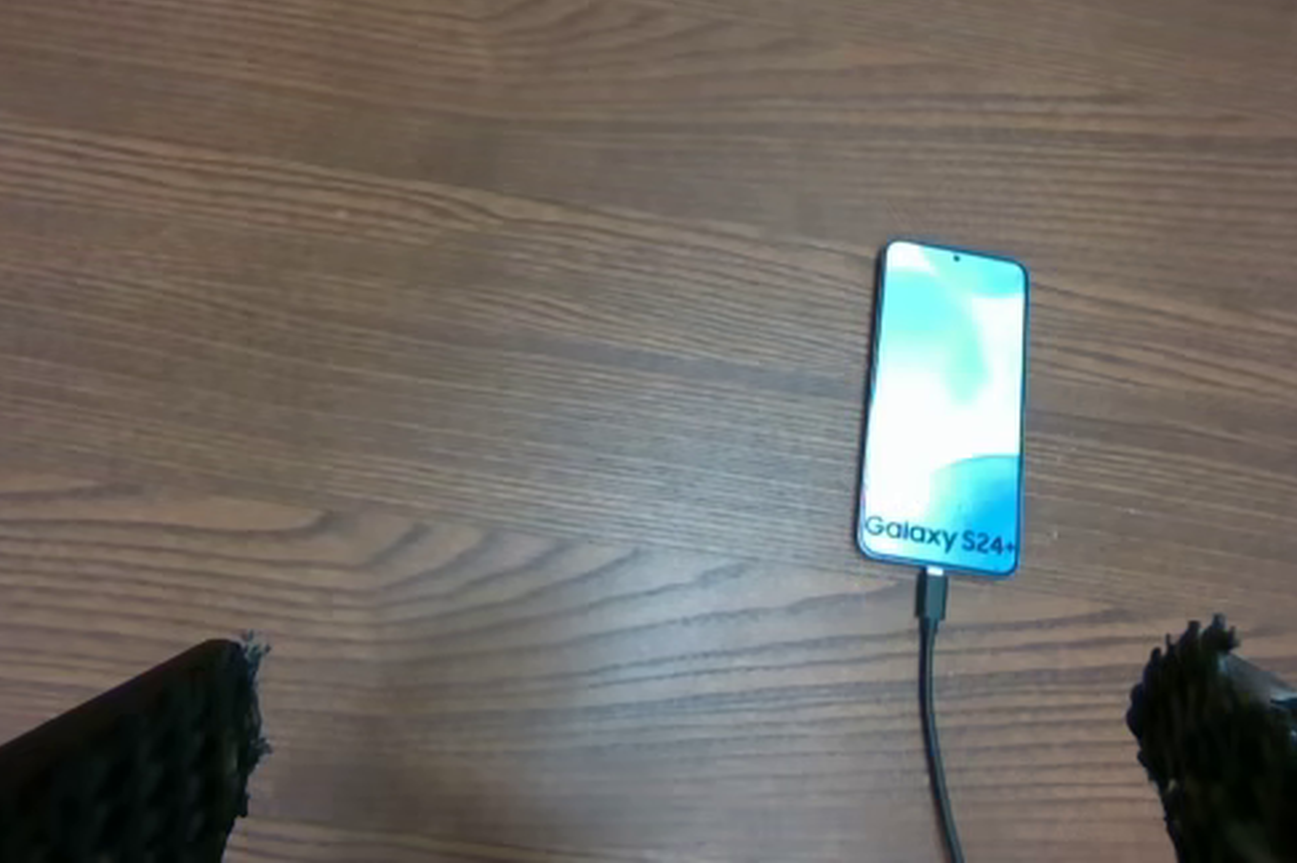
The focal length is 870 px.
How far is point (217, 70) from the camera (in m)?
0.423
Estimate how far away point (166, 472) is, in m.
0.368
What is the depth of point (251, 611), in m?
0.357
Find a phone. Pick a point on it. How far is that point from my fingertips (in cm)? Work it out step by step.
Where the fingertips would meet: pixel (667, 692), depth ≈ 9.5 cm
Phone: pixel (944, 424), depth ≈ 40.9 cm
Forward = object depth - fingertip depth = 40.9 - 9.5 = 31.4 cm
Right of the fingertips ≈ 12.8 cm
Down from the fingertips ≈ -1.5 cm
Distance = √(forward² + right² + down²) = √(31.4² + 12.8² + (-1.5)²) = 33.9 cm
